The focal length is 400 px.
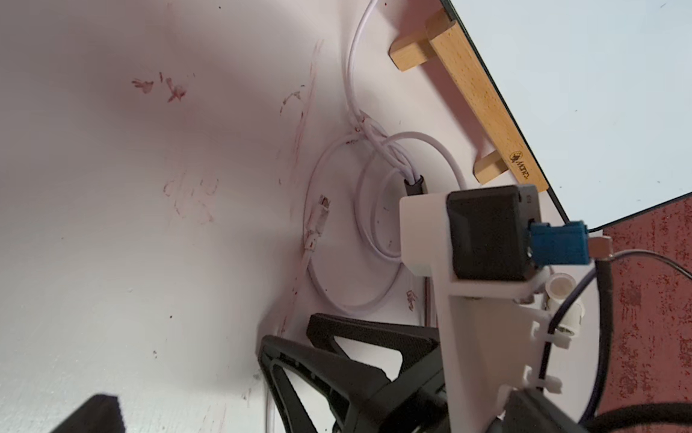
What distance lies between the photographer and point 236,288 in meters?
0.211

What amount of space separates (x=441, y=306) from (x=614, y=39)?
10.05 inches

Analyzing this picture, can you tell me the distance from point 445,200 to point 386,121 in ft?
0.521

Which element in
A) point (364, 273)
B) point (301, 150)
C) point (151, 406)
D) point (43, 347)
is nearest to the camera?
point (43, 347)

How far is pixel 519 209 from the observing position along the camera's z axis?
5.87 inches

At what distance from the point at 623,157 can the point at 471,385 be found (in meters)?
0.322

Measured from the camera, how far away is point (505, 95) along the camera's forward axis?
0.329 meters

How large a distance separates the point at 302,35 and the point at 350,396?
192mm

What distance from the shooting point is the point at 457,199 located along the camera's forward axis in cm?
15.8

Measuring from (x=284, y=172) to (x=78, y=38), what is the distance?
0.388 ft

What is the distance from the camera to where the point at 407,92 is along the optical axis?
327mm

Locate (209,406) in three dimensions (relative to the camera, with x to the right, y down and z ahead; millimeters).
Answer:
(-68, 86, 202)

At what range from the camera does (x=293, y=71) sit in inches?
9.45

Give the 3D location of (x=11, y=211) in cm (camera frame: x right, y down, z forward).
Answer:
(-12.5, -0.2, 14.1)

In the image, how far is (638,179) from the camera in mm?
409

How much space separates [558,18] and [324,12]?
0.162 meters

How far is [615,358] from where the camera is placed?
2.524ft

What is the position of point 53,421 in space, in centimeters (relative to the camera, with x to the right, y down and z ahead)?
(-11.4, 7.4, 15.4)

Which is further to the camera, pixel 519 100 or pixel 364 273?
pixel 519 100

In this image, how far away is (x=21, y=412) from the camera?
0.146m

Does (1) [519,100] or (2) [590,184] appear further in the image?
(2) [590,184]

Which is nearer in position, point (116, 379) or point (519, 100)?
point (116, 379)

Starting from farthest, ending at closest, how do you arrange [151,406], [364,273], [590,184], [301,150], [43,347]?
[590,184] > [364,273] > [301,150] > [151,406] > [43,347]
